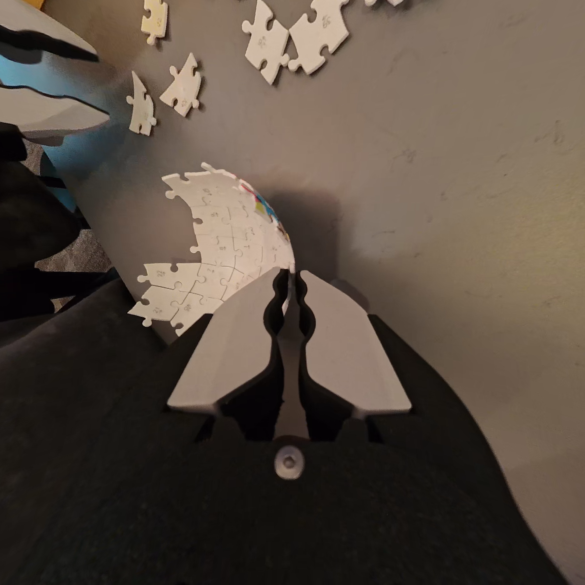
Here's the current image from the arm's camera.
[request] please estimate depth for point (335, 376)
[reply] 0.071 metres
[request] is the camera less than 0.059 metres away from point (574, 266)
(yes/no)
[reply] No
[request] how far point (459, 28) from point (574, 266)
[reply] 0.122 metres
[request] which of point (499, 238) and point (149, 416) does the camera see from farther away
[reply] Point (499, 238)
